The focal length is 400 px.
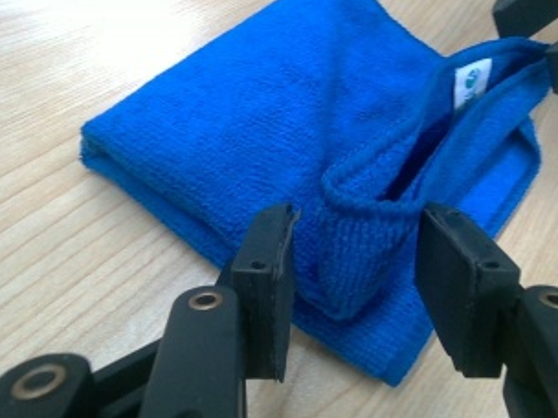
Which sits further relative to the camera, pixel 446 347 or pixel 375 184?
pixel 375 184

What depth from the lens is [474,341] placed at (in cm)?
7.0

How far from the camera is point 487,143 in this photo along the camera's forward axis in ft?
0.486

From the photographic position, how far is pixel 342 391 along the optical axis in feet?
0.388

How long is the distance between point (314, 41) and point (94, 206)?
0.112m

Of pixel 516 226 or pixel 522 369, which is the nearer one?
pixel 522 369

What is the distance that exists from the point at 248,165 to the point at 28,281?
0.258ft

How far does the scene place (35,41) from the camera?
0.652ft

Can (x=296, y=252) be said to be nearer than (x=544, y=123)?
Yes

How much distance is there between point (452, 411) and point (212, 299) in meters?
0.091

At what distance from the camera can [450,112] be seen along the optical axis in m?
0.147

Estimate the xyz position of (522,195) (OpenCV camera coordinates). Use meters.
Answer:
(0.099, -0.006, 0.153)

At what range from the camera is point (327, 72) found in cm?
16.6

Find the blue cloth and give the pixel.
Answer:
(292, 110)

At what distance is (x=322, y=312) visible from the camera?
0.354 ft

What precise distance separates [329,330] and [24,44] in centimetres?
19.1

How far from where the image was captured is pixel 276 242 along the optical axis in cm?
8.1

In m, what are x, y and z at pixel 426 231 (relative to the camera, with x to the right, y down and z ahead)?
(0.034, 0.005, 0.089)
